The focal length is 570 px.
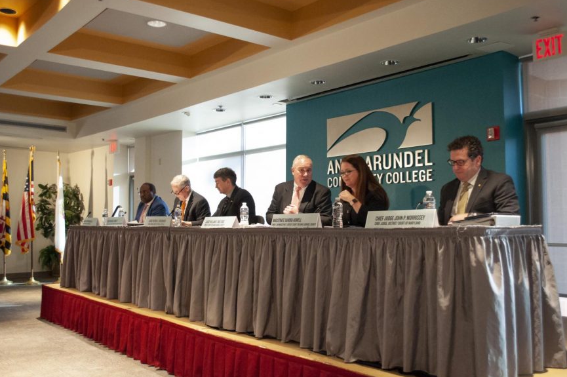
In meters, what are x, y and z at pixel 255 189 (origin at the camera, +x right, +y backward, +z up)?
(-0.41, -8.13, -0.01)

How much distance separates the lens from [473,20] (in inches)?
160

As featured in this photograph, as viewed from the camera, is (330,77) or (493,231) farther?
(330,77)

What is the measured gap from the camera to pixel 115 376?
11.5 ft

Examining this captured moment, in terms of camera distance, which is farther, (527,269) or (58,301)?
(58,301)

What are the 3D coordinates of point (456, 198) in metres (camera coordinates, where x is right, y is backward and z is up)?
(0.96, -3.16, -0.06)

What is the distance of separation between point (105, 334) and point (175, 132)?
16.3 ft

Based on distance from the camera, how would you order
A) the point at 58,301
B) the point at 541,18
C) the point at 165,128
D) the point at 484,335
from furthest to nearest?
the point at 165,128 > the point at 58,301 > the point at 541,18 > the point at 484,335

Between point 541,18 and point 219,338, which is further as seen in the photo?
point 541,18

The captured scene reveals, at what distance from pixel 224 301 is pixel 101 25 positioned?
377 cm

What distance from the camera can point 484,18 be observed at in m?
4.00

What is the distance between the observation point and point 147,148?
9.30m

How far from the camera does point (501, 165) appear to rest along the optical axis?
4.75 metres

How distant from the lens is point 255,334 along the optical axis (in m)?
2.97

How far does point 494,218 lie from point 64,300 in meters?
4.25

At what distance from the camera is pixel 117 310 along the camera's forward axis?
4139 millimetres

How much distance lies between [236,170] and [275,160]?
2.92 feet

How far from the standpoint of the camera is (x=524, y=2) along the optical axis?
3775 millimetres

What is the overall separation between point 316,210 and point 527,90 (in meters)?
2.46

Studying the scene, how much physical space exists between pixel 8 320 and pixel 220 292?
3.52 meters

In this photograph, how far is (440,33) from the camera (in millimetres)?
4302

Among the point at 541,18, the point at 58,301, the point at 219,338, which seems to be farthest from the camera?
the point at 58,301

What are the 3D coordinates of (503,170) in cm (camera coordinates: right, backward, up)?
(184, -474, 15)
